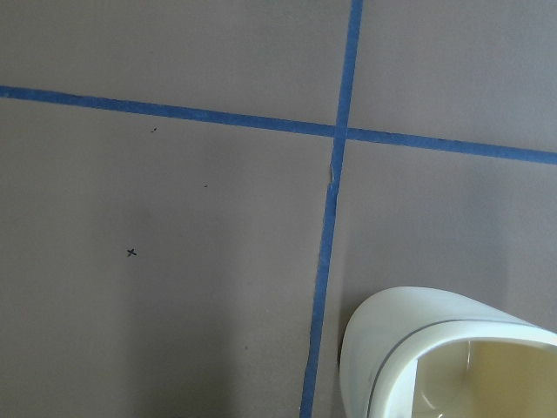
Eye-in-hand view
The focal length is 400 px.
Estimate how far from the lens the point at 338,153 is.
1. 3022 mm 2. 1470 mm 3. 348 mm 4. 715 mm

3

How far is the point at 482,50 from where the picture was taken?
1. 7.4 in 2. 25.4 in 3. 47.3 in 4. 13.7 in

4

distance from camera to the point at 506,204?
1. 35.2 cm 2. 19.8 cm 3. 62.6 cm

1

